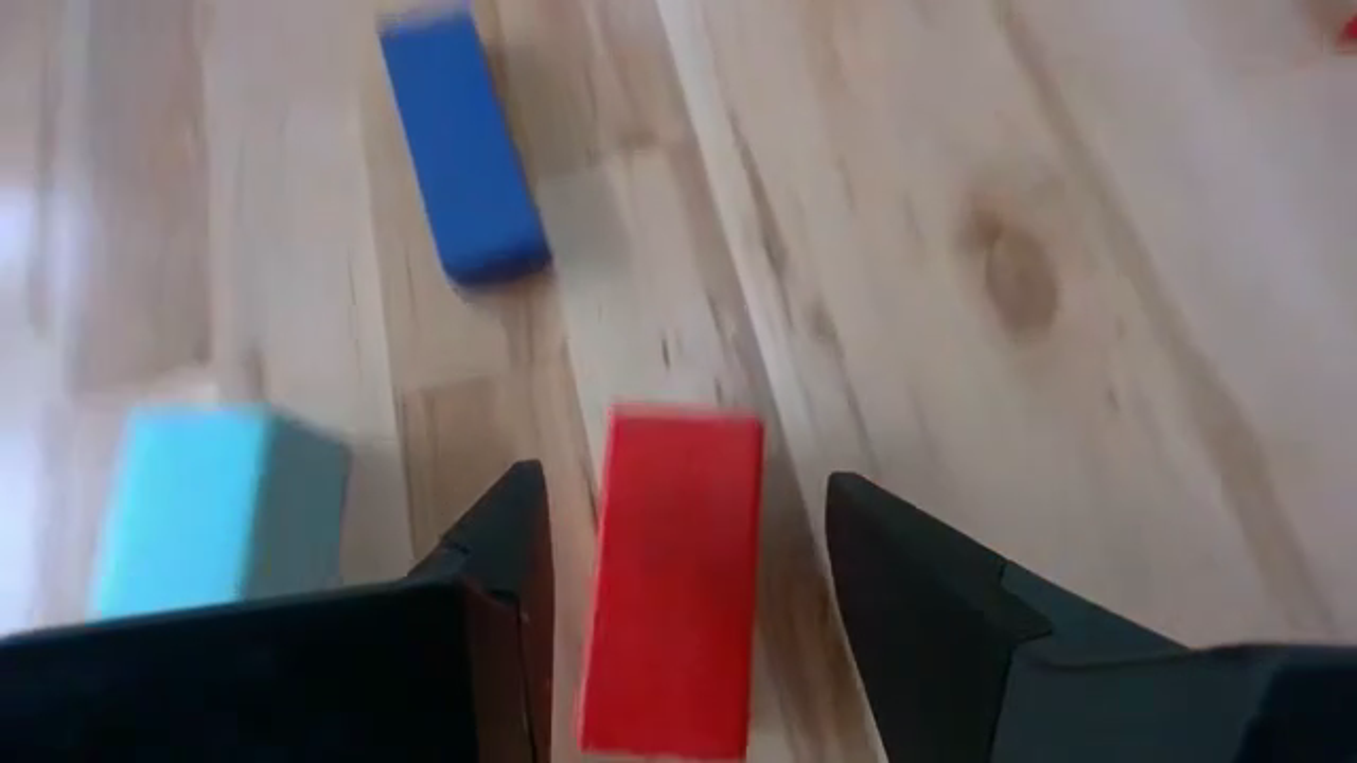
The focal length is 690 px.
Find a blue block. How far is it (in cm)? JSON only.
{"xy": [459, 138], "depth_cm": 16.7}
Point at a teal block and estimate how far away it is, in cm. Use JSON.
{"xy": [213, 509], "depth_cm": 12.7}
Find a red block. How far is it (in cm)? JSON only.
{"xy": [677, 615], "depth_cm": 11.6}
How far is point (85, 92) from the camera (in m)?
0.194
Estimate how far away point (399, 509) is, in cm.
15.4
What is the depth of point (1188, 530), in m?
0.142
